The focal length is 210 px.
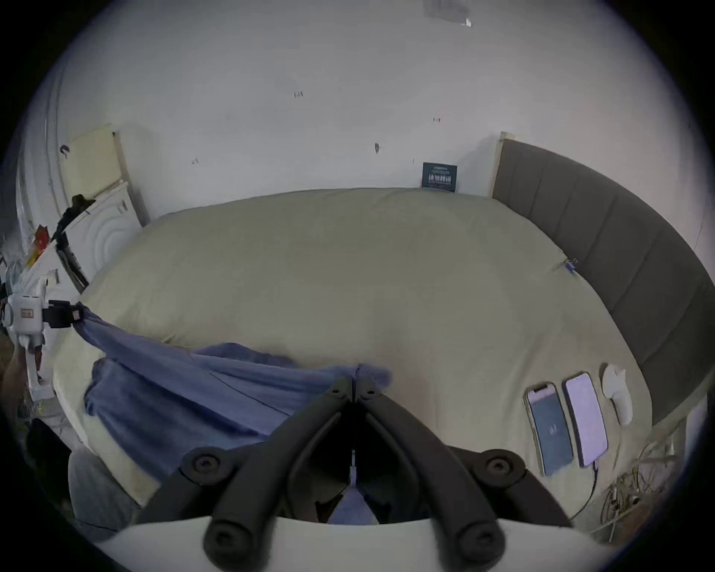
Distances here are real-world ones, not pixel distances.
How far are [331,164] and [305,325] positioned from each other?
0.847m

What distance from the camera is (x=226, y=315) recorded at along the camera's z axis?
35.0cm

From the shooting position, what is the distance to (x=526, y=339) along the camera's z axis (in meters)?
0.286

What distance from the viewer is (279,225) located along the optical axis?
627 millimetres

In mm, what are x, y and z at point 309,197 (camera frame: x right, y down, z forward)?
(-204, -376, 829)

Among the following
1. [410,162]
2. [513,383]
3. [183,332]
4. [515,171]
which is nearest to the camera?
[513,383]

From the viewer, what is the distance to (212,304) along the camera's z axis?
1.214 ft

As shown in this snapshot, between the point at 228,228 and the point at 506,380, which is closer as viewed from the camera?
the point at 506,380

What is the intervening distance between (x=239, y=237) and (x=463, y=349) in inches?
25.80

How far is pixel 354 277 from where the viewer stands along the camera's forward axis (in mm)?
422

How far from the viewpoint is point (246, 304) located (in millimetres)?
369

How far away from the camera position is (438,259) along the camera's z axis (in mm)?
459

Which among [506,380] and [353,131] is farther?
[353,131]

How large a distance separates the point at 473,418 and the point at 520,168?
2.988 feet

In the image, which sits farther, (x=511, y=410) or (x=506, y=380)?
(x=506, y=380)

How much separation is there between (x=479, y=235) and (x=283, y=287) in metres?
0.540

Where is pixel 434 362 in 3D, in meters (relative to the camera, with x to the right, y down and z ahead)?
(0.112, 0.110, 0.284)

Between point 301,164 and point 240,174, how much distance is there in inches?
13.34

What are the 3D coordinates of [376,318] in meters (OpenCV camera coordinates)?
(0.031, 0.052, 0.345)

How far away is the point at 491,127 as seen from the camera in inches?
27.47

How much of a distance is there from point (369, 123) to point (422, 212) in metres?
0.509

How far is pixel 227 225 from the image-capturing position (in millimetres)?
677

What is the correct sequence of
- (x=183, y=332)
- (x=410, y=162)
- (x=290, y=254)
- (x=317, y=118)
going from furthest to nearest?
(x=410, y=162) → (x=317, y=118) → (x=290, y=254) → (x=183, y=332)
